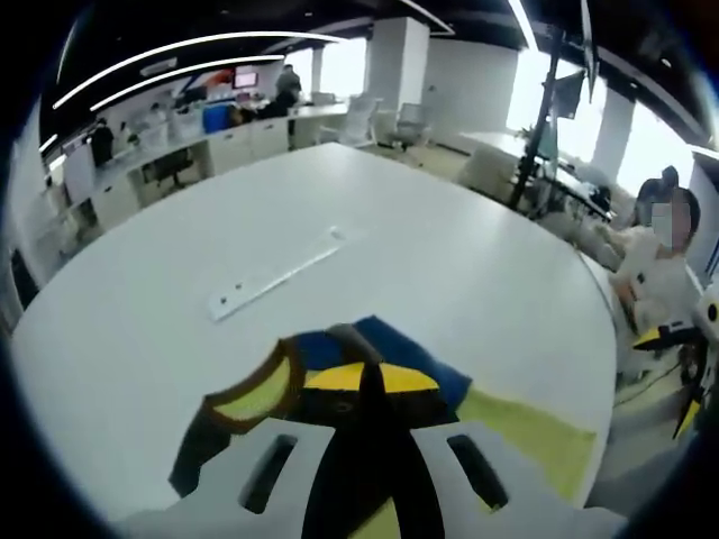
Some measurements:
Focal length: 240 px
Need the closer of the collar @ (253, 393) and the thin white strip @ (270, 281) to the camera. collar
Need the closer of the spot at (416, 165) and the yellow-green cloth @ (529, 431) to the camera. yellow-green cloth @ (529, 431)
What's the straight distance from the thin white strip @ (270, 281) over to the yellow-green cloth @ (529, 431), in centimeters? 41.5
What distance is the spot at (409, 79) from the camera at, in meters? 3.130
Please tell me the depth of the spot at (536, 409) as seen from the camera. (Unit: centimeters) 20.1
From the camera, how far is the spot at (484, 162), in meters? 1.891
